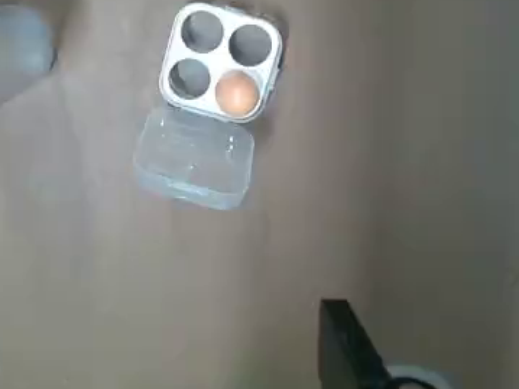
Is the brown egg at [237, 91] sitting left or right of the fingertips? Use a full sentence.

Aligning the TCP with the brown egg at [237, 91] requires a shift to the right.

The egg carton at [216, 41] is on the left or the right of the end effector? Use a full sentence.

To line up with the egg carton at [216, 41], the gripper must shift right.

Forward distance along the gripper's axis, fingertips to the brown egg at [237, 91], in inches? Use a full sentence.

The along-axis distance from the fingertips to the brown egg at [237, 91] works out to 14.5 in.

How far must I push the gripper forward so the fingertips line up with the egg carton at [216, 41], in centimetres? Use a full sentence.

The fingertips would draw level with the egg carton at [216, 41] after a forward move of 39.6 cm.

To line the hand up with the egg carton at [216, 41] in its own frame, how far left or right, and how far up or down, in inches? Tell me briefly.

Move 1.1 in to the right and 3.2 in up.

